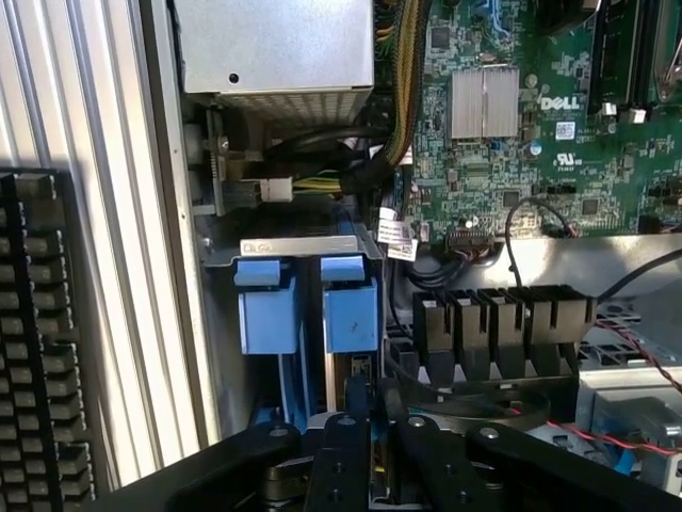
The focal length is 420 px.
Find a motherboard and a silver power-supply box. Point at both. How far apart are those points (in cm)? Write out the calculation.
Motherboard: pixel (555, 114), depth ≈ 28.5 cm
Silver power-supply box: pixel (290, 61), depth ≈ 13.6 cm
Difference across the image ≈ 16.8 cm
Depth difference = 28.5 - 13.6 = 14.9 cm
Total distance = √(difference across the image² + depth difference²) = √(16.8² + 14.9²) = 22.5 cm
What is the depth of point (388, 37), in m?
0.243
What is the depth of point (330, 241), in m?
0.161
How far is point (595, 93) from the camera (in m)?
0.277
